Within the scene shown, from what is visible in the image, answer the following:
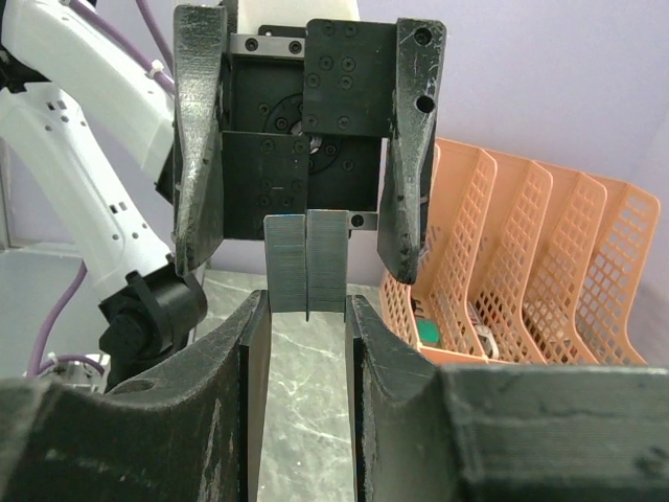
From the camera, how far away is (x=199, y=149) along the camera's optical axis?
0.159 metres

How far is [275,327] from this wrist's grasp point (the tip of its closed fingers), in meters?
0.497

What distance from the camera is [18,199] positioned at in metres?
0.670

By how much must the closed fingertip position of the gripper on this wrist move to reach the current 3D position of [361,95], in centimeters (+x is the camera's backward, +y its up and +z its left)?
(-5.2, 8.7, -2.0)

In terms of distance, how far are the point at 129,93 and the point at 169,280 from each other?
0.561 feet

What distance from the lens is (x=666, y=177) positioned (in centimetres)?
74.6

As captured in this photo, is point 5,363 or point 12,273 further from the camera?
point 12,273

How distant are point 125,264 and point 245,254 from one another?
0.350m

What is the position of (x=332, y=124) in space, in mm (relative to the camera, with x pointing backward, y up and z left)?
(-204, 57, 1)

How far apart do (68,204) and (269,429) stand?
0.969 ft

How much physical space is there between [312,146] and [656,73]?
2.536ft

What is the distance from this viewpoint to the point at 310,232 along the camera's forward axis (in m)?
0.140

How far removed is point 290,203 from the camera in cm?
20.5

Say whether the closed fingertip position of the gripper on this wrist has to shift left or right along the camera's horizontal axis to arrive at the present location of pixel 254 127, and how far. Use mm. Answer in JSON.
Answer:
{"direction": "left", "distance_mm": 30}

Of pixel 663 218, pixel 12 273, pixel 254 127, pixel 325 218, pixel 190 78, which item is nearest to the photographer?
pixel 325 218

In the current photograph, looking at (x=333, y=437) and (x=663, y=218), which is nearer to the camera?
(x=333, y=437)

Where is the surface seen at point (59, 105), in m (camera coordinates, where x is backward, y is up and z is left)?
(-0.399, 0.131, 0.247)

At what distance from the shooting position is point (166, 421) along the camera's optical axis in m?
0.053

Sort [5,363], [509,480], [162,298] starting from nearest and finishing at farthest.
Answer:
1. [509,480]
2. [162,298]
3. [5,363]

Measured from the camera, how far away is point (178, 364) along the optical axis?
3.49 inches

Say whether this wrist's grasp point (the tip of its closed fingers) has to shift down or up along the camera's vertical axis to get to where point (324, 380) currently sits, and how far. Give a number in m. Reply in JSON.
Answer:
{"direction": "down", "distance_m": 0.142}

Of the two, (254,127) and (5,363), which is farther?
(5,363)

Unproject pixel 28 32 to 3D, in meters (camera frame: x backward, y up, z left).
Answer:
(-0.341, 0.168, 0.235)

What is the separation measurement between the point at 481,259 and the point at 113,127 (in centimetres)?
58.2

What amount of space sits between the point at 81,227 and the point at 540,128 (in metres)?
0.678

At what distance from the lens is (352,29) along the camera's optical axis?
19.7cm

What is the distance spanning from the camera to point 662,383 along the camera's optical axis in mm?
34
